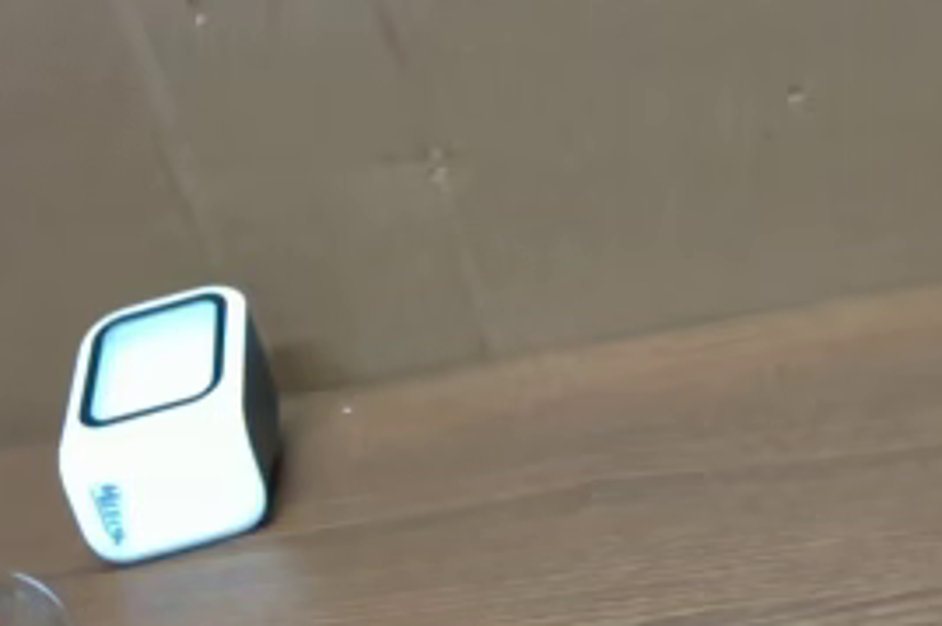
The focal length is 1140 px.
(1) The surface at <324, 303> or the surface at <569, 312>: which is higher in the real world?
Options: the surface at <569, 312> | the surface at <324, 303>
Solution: the surface at <324, 303>
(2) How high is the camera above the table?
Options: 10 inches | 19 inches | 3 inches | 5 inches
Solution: 10 inches
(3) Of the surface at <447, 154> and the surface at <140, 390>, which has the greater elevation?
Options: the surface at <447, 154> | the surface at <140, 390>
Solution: the surface at <447, 154>
